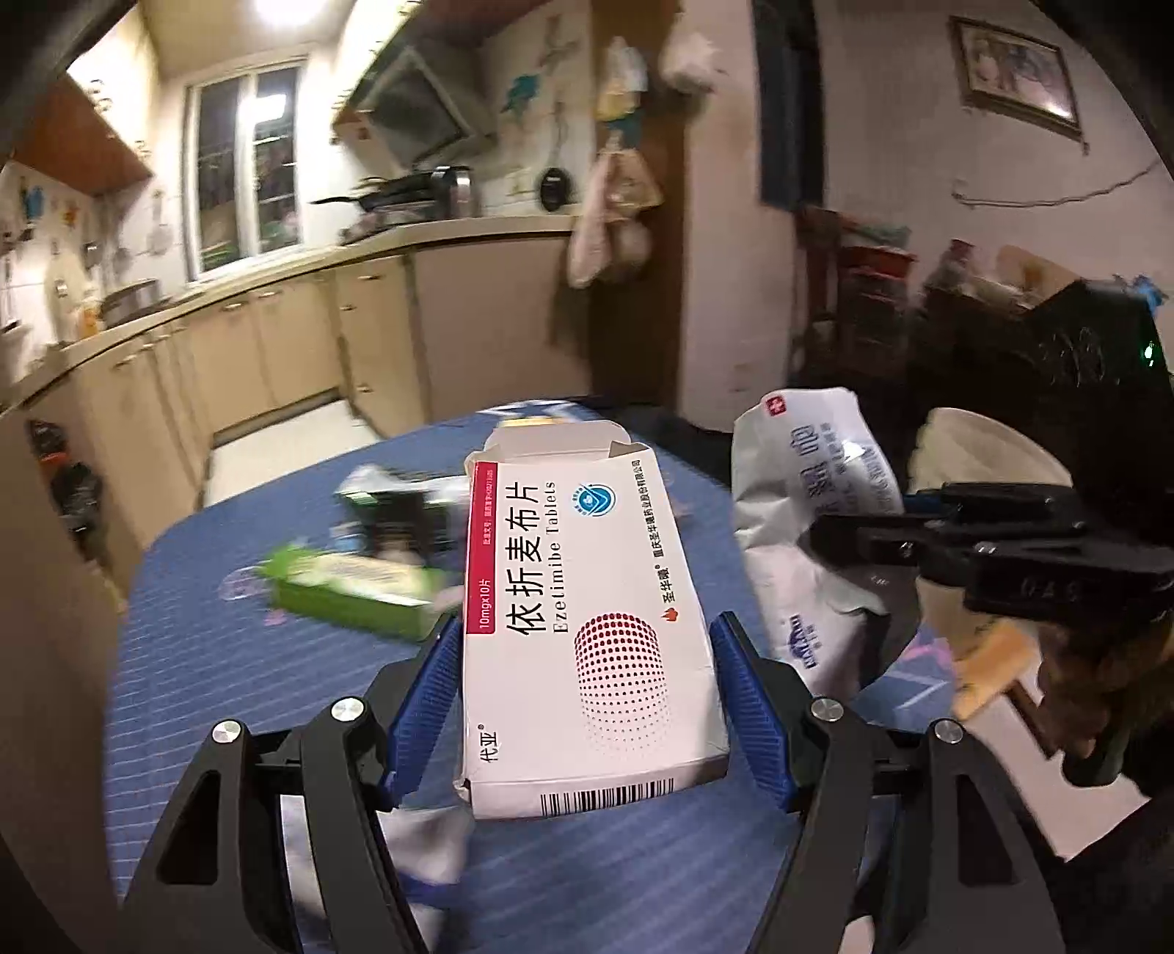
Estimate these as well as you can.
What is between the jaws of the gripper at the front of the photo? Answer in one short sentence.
The gripper is holding a white medicine box labelled Ezetimibe Tablets.
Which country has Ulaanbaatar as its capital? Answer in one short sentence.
Ulaanbaatar is the capital of Mongolia.
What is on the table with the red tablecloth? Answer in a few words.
The tablecloth is blue, not red.
I'm wondering whether the white tablet box at x=580, y=610 is less wide than 0.03 m. (yes/no)
no
Of the two, the green box at x=353, y=595 and the white tablet box at x=580, y=610, which is closest to the camera?
the white tablet box
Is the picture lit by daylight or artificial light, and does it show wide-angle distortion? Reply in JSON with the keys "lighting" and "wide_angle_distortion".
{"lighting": "artificial", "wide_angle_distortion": true}
